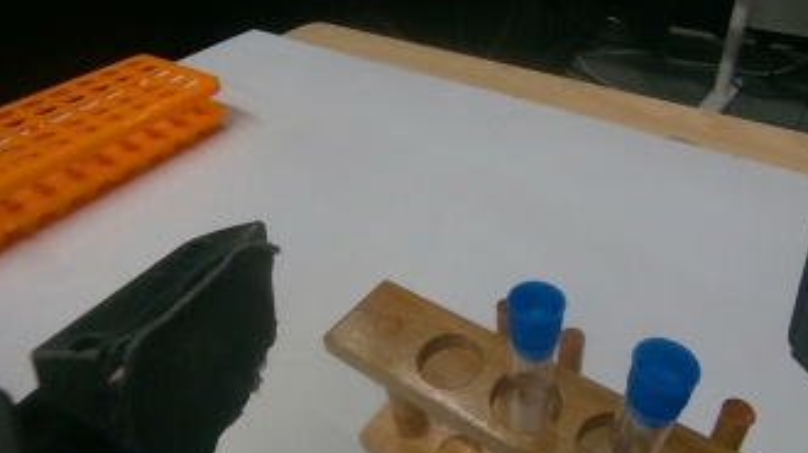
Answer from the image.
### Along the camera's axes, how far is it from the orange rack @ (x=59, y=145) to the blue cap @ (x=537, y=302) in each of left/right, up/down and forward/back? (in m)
0.325 to the right, then 0.074 down, then 0.241 back

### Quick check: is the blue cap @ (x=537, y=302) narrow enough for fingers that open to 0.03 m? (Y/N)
Y

